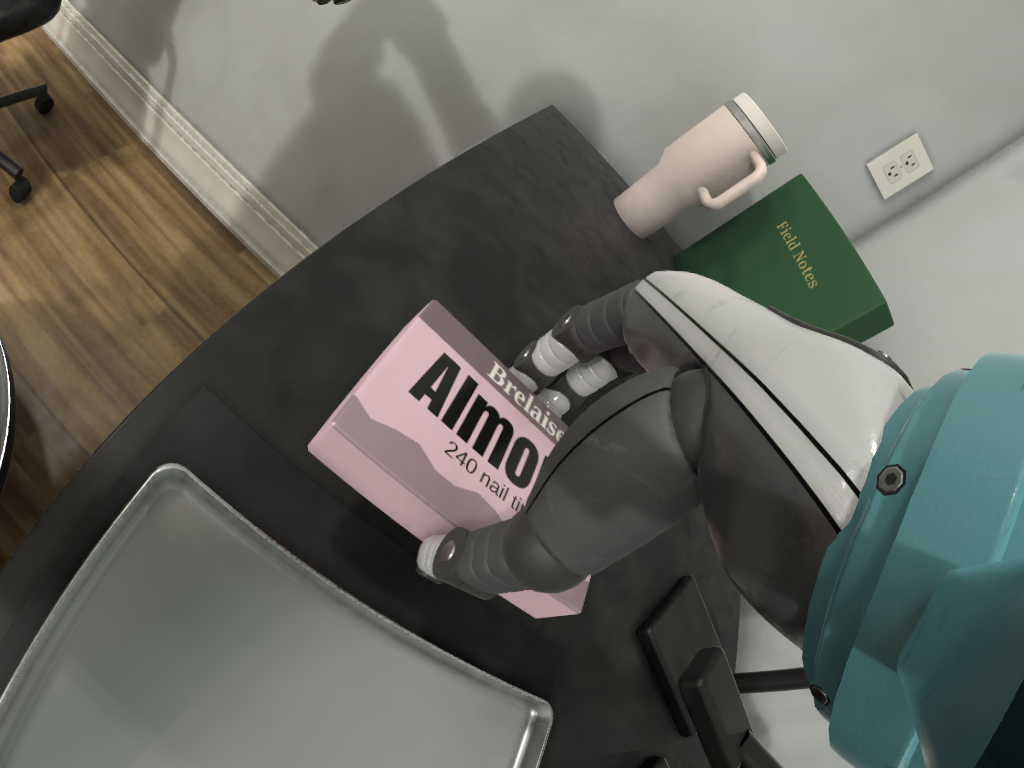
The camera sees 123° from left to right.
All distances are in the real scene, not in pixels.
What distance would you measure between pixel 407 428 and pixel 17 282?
3.606 feet

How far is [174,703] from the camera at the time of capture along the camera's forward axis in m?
0.105

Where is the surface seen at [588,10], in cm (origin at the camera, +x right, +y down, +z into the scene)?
(11.4, -55.8, 55.3)

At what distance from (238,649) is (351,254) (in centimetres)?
20.7

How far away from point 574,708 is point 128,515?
232mm

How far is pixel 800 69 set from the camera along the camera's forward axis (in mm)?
505

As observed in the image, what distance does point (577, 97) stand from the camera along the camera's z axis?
0.652 m

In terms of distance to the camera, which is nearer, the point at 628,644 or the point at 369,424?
the point at 369,424

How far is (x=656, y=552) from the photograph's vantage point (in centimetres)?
32.6

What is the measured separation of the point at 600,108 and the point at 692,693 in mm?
751

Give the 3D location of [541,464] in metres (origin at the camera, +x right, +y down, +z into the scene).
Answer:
(0.011, 0.030, 0.177)

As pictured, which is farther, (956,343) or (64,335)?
(64,335)

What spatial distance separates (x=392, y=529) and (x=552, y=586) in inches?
4.77

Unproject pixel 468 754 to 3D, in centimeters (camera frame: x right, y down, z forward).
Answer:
(-1.9, 16.2, 16.4)

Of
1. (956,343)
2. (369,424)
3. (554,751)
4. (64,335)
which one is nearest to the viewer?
(369,424)

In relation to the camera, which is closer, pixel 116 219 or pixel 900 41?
pixel 900 41

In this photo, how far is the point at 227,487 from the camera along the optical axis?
0.156m

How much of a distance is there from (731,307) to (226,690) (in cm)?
19.0

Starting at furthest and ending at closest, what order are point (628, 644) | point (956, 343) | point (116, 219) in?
point (116, 219), point (956, 343), point (628, 644)

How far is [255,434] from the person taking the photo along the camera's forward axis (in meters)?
0.173

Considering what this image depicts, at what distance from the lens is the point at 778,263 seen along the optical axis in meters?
0.508

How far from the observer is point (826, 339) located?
68mm

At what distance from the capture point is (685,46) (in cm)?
54.7
